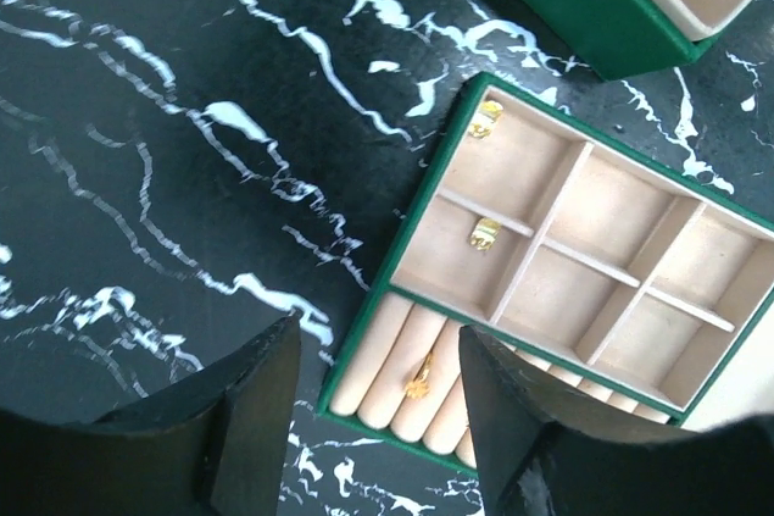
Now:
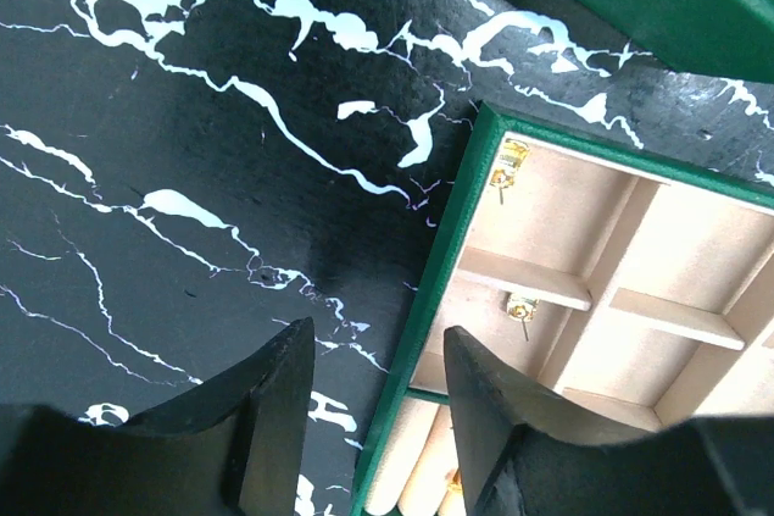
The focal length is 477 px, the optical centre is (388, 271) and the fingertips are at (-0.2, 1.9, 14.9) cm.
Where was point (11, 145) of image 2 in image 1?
[114, 47]
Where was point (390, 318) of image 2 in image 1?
[378, 239]
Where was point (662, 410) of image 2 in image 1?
[581, 349]
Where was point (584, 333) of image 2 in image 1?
[523, 263]
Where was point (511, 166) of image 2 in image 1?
[488, 121]
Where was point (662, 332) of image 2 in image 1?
[582, 265]
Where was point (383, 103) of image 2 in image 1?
[404, 66]
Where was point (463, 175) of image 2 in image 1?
[452, 127]
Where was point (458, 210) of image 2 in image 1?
[443, 153]
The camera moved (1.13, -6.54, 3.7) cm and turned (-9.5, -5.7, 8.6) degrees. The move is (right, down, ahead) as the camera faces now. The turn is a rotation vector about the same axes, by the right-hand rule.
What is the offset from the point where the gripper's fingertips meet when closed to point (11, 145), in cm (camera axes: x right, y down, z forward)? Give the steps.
Same point in image 1: (114, 47)
Lens distortion: small
With the camera's turn undone = (114, 47) rotated by (9.5, 5.7, -8.6) degrees = (117, 2)
Shift in y = 2 - 145 = -143 px
Pixels from centre = 2 - 271 = -269 px
Depth = (focal length * move down - pixels from centre * move ahead) / shift = (477 * (-6.54) - (-269) * 3.7) / (-143) = (-3119.58 - (-995.3)) / (-143) = -2124.28 / (-143) = 14.9 cm
Right of the camera: about -12.0 cm
Down from the camera: about -4.0 cm
From the fingertips = (right, down, depth) - fingertips = (-12.0, -4.0, 14.9) - (-0.2, 1.9, 14.9) = (-11.8, -5.9, 0.0) cm
Between the fingers? no
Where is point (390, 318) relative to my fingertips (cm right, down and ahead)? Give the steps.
Same point in image 1: (378, 239)
Lens distortion: small
With the camera's turn undone = (378, 239) rotated by (9.5, 5.7, -8.6) degrees = (415, 156)
Shift in y = 156 - 318 = -162 px
Pixels from centre = 156 - 271 = -115 px
Depth = (focal length * move down - pixels from centre * move ahead) / shift = (477 * (-6.54) - (-115) * 3.7) / (-162) = (-3119.58 - (-425.5)) / (-162) = -2694.08 / (-162) = 16.6 cm
Right of the camera = (x - centre x) * depth / focal length = (390 - 388) * 16.6 / 477 = 0.1 cm
Down from the camera = (y - centre y) * depth / focal length = (318 - 271) * 16.6 / 477 = 1.6 cm
From the fingertips = (right, down, depth) - fingertips = (0.1, 1.6, 16.6) - (-0.2, 1.9, 14.9) = (0.3, -0.3, 1.7) cm
Between the fingers? maybe
